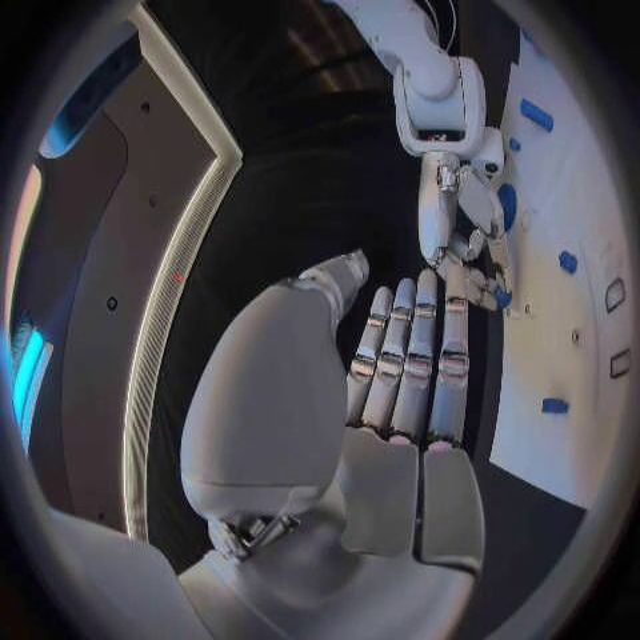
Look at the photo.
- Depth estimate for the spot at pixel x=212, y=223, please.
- approximately 113.8 centimetres
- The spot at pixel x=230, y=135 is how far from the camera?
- approximately 117.2 centimetres
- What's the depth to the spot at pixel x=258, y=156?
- approximately 123.2 centimetres
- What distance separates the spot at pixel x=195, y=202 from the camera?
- approximately 106.3 centimetres
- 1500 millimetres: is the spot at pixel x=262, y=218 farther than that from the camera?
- no
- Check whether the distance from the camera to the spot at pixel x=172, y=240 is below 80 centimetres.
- no
